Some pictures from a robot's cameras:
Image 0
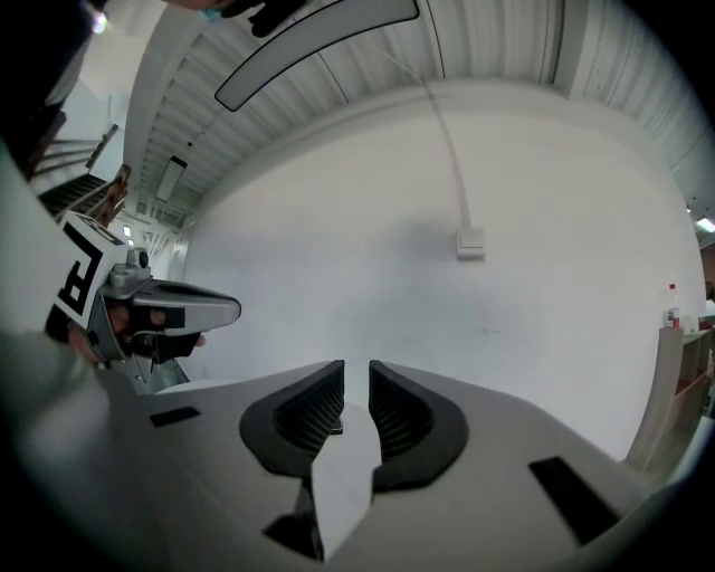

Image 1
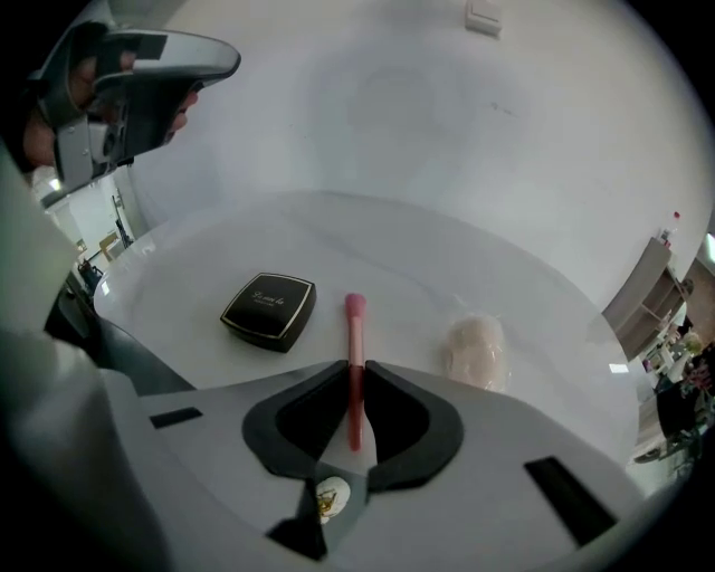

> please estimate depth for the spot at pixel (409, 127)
34 centimetres
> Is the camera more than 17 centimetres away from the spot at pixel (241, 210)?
Yes
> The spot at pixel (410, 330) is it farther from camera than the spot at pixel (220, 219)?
No
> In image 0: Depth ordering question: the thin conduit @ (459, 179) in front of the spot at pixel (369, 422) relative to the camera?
No
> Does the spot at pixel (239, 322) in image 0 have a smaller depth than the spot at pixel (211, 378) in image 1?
No
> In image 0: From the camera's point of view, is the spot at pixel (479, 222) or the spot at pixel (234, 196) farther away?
The spot at pixel (234, 196)
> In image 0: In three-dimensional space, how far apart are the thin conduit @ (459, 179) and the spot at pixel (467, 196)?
8 centimetres
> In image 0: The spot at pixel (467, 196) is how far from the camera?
50 centimetres
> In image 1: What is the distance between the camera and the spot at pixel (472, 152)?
33 centimetres
